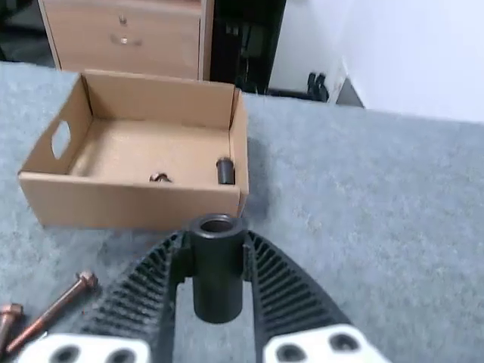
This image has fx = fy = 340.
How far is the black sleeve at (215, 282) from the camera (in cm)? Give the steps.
True size ~ 4.1 cm
Edge pixels: (215, 323), (217, 216)
Size in the image = sqrt((217 - 215)**2 + (323 - 216)**2) = 107 px
Depth = focal length * true size / size in the image = 340 * 4.1 / 107 = 13.0 cm
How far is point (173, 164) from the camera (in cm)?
37.4
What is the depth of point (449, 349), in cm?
26.3
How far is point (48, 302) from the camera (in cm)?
26.9
